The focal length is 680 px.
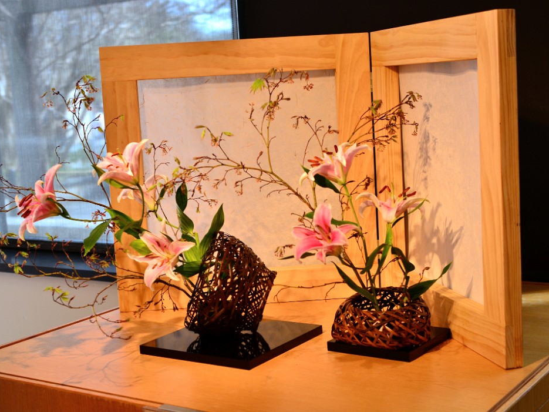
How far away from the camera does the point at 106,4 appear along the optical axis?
2147mm

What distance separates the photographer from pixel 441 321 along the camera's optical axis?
114 centimetres

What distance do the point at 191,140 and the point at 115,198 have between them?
189 millimetres

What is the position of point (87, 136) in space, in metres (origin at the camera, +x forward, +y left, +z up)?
(2.20, 0.60, 0.22)

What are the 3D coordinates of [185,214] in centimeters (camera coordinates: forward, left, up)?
(123, 16, -2)

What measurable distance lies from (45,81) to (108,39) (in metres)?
0.32

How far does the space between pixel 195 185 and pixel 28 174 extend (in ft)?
4.21

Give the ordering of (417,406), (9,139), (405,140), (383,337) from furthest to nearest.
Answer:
(9,139) → (405,140) → (383,337) → (417,406)

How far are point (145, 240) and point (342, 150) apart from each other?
0.33m

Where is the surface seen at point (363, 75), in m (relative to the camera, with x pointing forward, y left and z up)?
(1.29, -0.17, 0.25)

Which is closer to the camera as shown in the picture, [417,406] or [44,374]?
[417,406]

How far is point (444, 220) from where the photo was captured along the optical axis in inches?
44.7

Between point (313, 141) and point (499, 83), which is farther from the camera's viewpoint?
point (313, 141)

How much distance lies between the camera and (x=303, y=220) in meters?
1.17

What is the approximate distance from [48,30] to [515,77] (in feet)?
5.85

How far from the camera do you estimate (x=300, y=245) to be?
96cm

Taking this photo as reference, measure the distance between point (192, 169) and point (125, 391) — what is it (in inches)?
15.5

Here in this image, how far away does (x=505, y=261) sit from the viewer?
37.3 inches

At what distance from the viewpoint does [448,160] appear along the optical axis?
1.11 meters

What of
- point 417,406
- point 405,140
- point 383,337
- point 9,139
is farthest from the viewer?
point 9,139

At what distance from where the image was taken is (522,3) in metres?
1.44

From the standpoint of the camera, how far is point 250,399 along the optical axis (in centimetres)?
90

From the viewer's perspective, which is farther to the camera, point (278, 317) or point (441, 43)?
point (278, 317)
